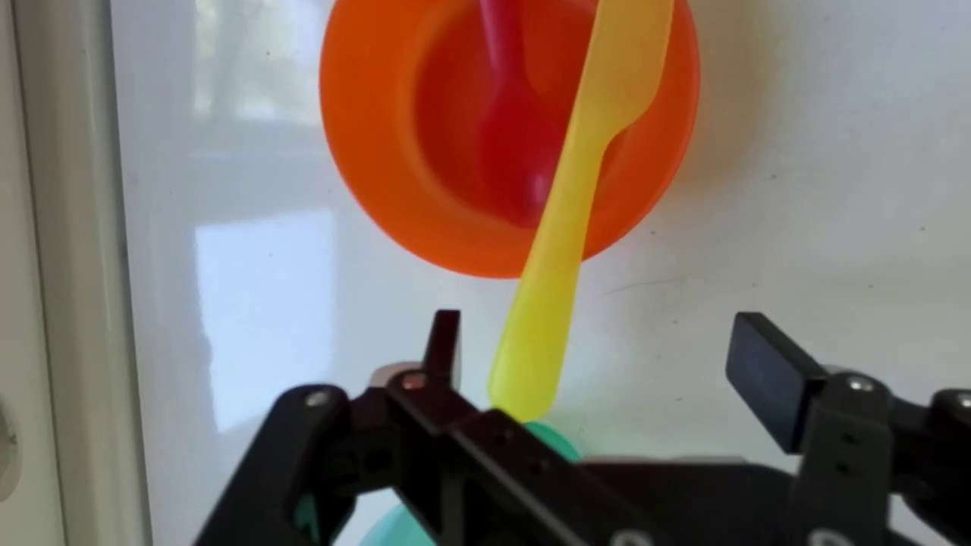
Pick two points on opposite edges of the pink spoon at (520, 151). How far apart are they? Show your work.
True size ≈ 6.8 cm
Endpoints: (519, 226), (522, 42)
Size in pixels = sqrt((522 - 519)^2 + (226 - 42)^2) = 184 px
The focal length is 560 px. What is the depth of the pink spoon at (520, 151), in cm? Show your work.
Distance from the camera = focal length * true size / size in pixels = 560 * 6.8 / 184 = 20.7 cm
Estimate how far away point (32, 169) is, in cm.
24.1
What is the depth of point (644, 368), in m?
0.22
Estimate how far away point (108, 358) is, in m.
0.27
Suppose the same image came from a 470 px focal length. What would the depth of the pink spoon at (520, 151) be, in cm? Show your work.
Distance from the camera = focal length * true size / size in pixels = 470 * 6.8 / 184 = 17.4 cm
